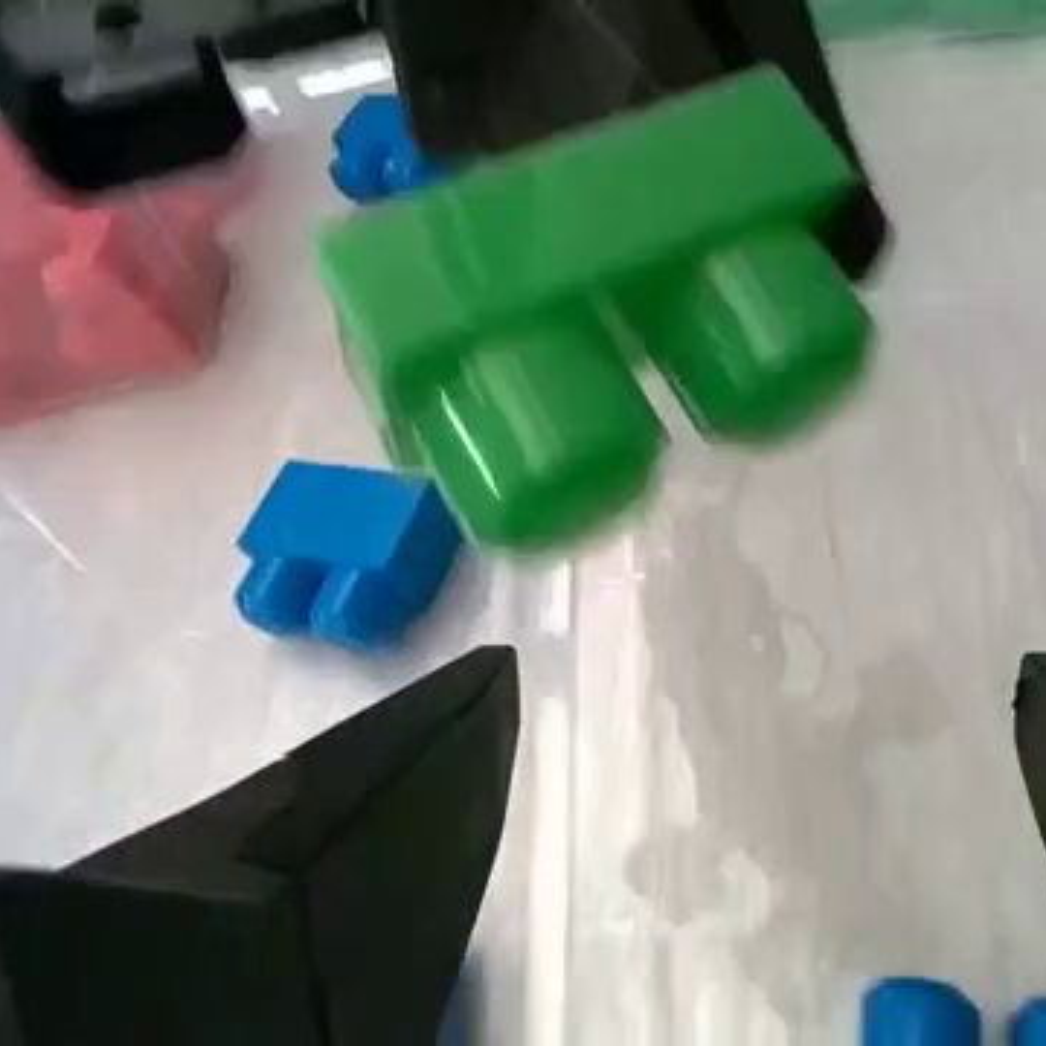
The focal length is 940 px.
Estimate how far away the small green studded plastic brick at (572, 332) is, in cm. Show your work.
Real size ≈ 5.6 cm
Edges: (378, 409), (813, 237)
Apparent size = √((813 − 378)² + (409 − 237)²) = 468 px
Depth = focal length × real size / apparent size = 940 × 5.6 / 468 = 11.2 cm
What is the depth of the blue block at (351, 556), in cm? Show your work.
Real size ≈ 7.1 cm
Edges: (239, 537), (446, 573)
Apparent size = √((446 − 239)² + (573 − 537)²) = 210 px
Depth = focal length × real size / apparent size = 940 × 7.1 / 210 = 31.8 cm
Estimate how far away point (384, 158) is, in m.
0.469
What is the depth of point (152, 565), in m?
0.371
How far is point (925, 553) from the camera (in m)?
0.299
